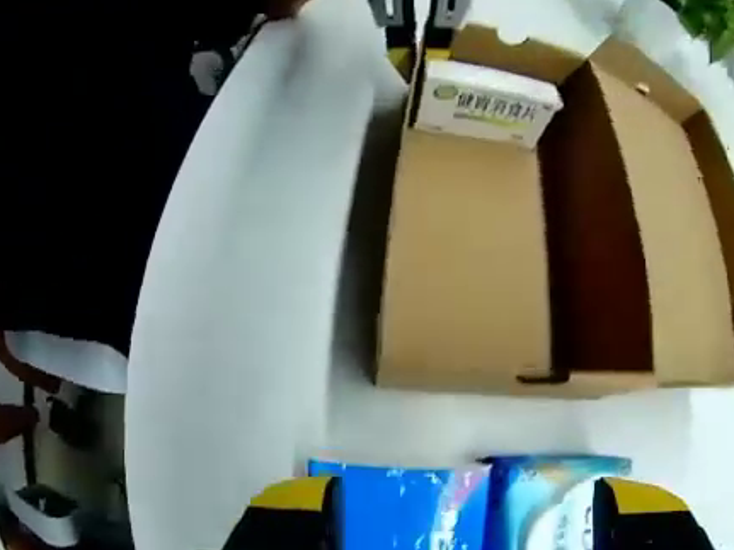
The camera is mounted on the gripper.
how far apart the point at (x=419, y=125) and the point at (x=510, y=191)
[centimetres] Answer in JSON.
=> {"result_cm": 10.3}
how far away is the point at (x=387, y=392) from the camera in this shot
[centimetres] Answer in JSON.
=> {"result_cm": 23.4}
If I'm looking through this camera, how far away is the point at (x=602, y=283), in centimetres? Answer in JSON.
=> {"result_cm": 21.5}
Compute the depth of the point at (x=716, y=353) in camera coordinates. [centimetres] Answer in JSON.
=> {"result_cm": 17.3}
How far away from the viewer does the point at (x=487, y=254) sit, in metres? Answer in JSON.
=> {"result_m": 0.272}
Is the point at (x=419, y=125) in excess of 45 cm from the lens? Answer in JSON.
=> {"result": false}
